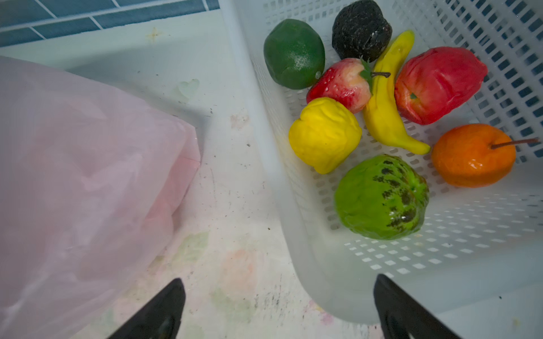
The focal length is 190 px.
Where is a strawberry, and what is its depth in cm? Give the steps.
Position in the image: (341, 83)
Endpoints: (321, 78), (369, 89)
Apparent span = sqrt((369 - 321)**2 + (89 - 78)**2) = 49 px
Actual span ~ 5.4 cm
Depth = focal length * actual span / apparent span = 190 * 5.4 / 49 = 20.9 cm
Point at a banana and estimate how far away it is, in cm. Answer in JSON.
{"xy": [385, 103], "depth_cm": 21.3}
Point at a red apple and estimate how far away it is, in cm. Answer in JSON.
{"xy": [438, 83], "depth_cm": 18.4}
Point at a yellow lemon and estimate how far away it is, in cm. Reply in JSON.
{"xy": [325, 133], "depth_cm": 17.6}
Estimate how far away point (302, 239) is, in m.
0.118
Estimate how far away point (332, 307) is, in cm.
10.7
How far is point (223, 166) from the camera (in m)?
0.250
